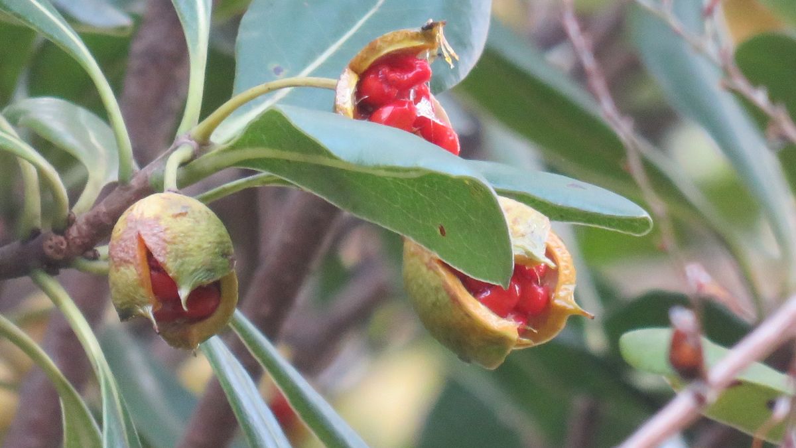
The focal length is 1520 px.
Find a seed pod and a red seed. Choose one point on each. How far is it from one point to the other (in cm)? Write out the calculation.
Seed pod: at (473, 298), depth ~ 14.1 cm
Red seed: at (406, 71), depth ~ 14.6 cm
Difference across the image ~ 2.3 cm
Depth difference = 14.6 - 14.1 = 0.5 cm
Total distance = sqrt(difference across the image**2 + depth difference**2) = sqrt(2.3**2 + 0.5**2) = 2.4 cm
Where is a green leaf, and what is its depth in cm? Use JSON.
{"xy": [379, 182], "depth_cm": 13.3}
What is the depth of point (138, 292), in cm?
13.3
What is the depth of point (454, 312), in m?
0.139
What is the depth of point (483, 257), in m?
0.131
